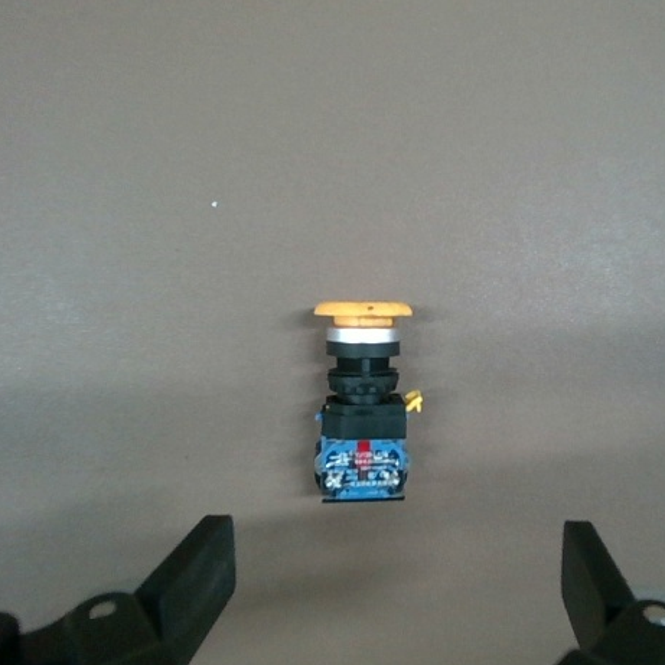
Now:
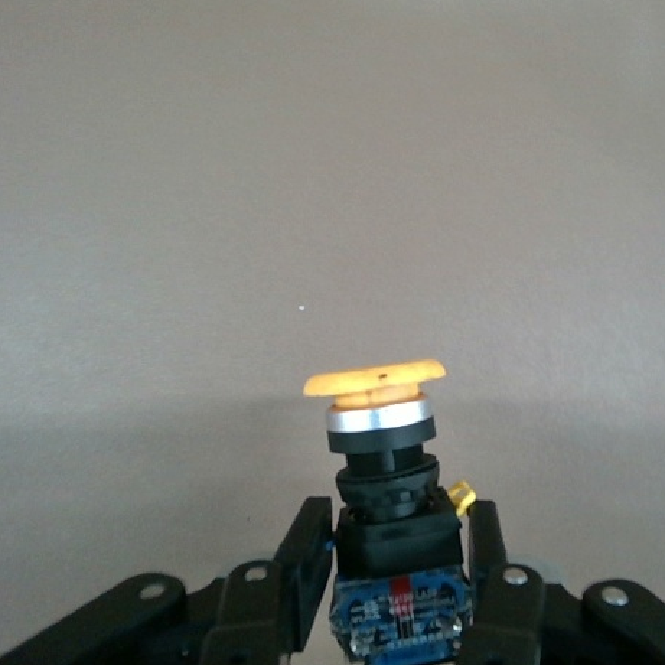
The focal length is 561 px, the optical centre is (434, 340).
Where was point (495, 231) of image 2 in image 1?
[440, 90]
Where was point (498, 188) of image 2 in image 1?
[438, 35]
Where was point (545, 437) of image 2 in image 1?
[523, 326]
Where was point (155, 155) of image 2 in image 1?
out of view
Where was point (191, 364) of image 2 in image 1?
[95, 288]
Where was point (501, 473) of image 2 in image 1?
[476, 372]
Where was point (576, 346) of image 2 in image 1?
[548, 219]
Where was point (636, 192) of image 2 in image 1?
[605, 26]
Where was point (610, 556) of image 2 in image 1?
[606, 447]
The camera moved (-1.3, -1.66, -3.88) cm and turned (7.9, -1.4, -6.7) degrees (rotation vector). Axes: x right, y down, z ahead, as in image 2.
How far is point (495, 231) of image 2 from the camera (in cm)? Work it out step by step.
Same point in image 1: (440, 90)
Lens distortion: small
Corrected for the turn = (440, 90) rotated by (-7.9, 1.4, 6.7) degrees = (476, 181)
Shift in y = 181 - 231 = -50 px
Pixels from centre = 181 - 340 = -159 px
Depth = (focal length * move down - pixels from centre * move ahead) / shift = (561 * (-1.66) - (-159) * (-3.88)) / (-50) = (-931.26 - 616.92) / (-50) = -1548.18 / (-50) = 31.0 cm
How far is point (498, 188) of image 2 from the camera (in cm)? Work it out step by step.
Same point in image 1: (438, 35)
Lens distortion: small
Corrected for the turn = (438, 35) rotated by (-7.9, 1.4, 6.7) degrees = (480, 131)
Shift in y = 131 - 188 = -57 px
Pixels from centre = 131 - 340 = -209 px
Depth = (focal length * move down - pixels from centre * move ahead) / shift = (561 * (-1.66) - (-209) * (-3.88)) / (-57) = (-931.26 - 810.92) / (-57) = -1742.18 / (-57) = 30.6 cm
